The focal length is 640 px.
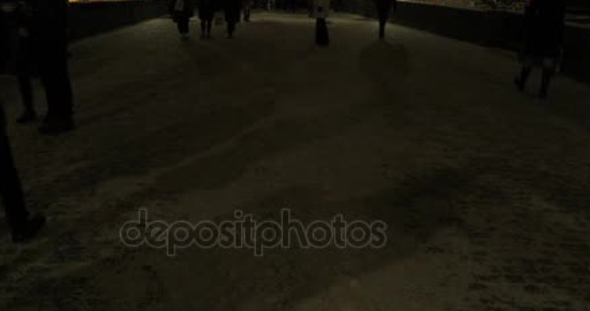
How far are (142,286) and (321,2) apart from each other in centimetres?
1324

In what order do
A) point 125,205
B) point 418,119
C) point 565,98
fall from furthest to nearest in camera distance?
point 565,98 > point 418,119 > point 125,205

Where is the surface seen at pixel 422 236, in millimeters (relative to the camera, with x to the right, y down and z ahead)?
(914, 582, 4703)

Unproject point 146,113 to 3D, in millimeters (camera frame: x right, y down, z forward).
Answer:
(-1997, -560, 8490)

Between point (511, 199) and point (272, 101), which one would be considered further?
point (272, 101)

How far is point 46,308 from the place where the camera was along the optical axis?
3454 mm

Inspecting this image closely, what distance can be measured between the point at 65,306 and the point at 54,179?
2.45m

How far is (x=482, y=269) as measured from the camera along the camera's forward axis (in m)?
4.18

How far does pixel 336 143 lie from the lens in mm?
7133

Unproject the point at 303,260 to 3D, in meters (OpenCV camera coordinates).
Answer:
(0.06, 0.69, 4.22)

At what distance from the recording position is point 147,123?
796 centimetres

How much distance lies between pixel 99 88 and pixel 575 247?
26.2 feet

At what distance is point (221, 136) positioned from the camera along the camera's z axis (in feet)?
24.0

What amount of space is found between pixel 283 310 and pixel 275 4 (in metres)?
43.8

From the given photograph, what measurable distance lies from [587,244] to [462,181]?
4.85 ft

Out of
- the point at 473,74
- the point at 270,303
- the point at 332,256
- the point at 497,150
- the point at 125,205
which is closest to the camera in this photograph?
the point at 270,303

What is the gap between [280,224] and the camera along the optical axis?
15.8 ft

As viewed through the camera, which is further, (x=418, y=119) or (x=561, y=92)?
(x=561, y=92)

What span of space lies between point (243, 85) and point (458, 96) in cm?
351

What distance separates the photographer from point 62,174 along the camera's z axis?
19.2ft

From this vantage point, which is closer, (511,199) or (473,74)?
(511,199)

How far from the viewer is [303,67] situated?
42.9 ft

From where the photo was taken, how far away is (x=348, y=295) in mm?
3744
